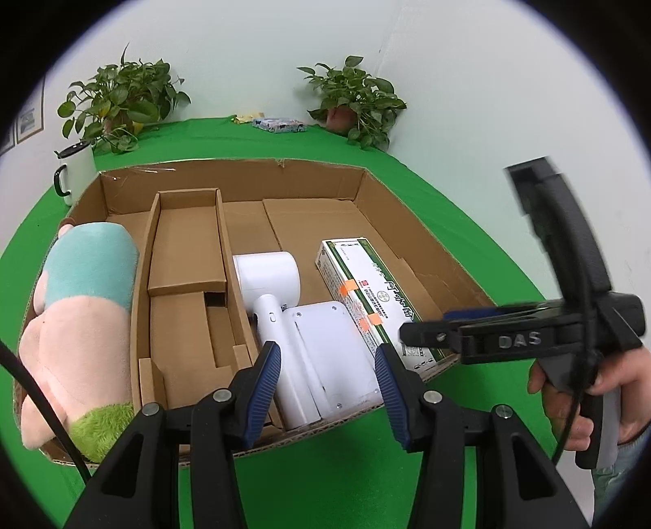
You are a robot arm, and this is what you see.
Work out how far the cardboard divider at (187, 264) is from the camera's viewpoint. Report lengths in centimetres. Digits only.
18.1
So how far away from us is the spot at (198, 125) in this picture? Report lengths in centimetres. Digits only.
67.7
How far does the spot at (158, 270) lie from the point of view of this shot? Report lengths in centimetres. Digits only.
16.7
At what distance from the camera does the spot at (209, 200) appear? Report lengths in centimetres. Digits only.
24.2
